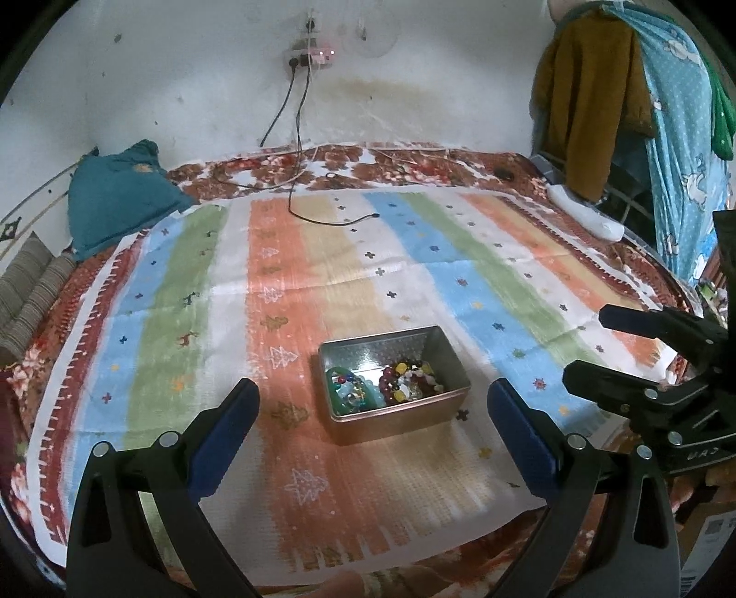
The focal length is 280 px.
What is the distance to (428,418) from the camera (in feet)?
0.893

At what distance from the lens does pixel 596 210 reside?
829 mm

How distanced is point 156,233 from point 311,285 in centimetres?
45.4

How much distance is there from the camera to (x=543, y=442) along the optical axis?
6.5cm

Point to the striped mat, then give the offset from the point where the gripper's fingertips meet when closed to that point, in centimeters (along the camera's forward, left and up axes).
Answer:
(275, 285), offset (31.5, 15.9, 6.5)

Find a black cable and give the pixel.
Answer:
(335,224)

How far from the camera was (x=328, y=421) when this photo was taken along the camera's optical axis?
0.282 metres

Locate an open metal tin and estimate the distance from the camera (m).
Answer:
(441, 356), 0.318 m

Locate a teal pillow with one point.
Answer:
(114, 193)

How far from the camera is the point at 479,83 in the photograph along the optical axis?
91.2 centimetres

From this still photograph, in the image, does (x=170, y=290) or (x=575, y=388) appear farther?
(x=170, y=290)

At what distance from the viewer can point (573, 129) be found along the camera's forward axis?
0.819 meters

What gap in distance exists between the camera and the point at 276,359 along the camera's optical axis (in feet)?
1.088

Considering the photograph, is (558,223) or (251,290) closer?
(251,290)

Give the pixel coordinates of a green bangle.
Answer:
(337, 391)

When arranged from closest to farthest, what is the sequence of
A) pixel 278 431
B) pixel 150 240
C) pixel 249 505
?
pixel 249 505, pixel 278 431, pixel 150 240

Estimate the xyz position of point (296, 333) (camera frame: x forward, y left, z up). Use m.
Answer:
(0.373, 0.104, -0.040)

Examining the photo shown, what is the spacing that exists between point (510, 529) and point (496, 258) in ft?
1.740

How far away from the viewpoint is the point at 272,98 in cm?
79.2

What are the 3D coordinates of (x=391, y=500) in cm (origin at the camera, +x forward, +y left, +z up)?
(21.5, -1.7, -18.2)

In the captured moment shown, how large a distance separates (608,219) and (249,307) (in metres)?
1.203

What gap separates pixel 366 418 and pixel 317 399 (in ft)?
0.281
